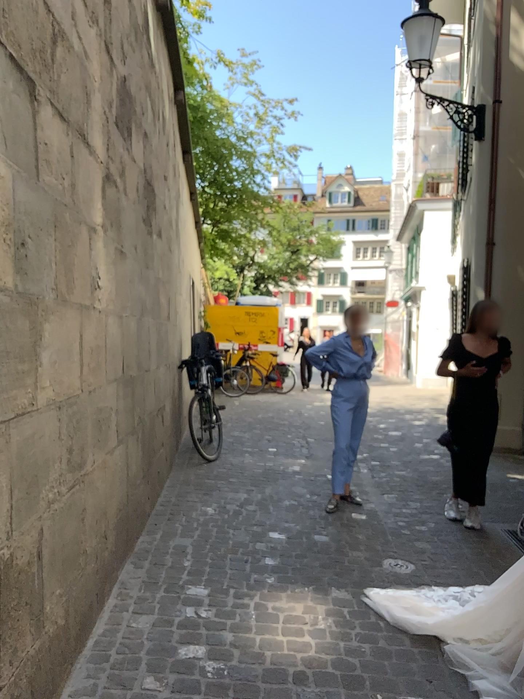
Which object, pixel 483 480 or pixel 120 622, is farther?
pixel 483 480

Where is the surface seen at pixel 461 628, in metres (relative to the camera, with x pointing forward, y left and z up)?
(2.41, -0.81, -1.15)

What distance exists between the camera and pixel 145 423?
3.89 metres

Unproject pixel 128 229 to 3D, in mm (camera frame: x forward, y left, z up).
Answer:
(3461, 792, 693)

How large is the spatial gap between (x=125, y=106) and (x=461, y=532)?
3.51 metres

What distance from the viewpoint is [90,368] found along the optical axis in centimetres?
250

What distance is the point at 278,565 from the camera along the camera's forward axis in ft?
10.8

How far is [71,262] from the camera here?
220cm

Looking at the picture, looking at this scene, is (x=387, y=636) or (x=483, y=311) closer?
(x=387, y=636)

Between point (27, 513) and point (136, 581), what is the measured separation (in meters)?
1.40

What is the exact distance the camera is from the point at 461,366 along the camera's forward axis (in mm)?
4195

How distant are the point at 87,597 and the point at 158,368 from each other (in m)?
2.32

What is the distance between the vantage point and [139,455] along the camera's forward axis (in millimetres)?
3725

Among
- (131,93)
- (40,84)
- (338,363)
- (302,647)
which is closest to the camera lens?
(40,84)

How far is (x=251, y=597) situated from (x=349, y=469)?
1944mm

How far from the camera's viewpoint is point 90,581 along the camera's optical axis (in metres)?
2.47

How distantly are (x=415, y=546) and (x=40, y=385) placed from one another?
276cm

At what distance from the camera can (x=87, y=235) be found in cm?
247

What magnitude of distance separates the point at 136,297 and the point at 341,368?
1.72m

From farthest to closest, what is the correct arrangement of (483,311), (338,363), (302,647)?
(338,363)
(483,311)
(302,647)

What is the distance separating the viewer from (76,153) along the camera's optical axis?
2.31 m

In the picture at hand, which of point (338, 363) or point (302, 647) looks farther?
point (338, 363)

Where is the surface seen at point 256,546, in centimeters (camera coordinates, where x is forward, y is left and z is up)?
(356, 4, -120)
